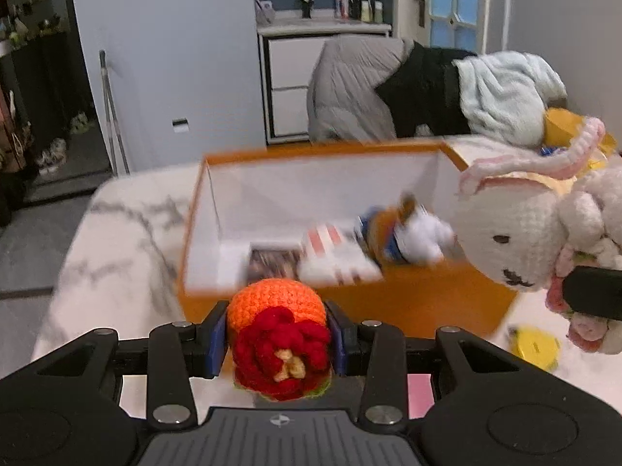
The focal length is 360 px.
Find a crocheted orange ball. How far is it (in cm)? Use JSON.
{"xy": [277, 310], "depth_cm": 11.0}
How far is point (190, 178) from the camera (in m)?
0.555
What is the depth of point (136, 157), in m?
1.787
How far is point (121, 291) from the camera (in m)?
0.369
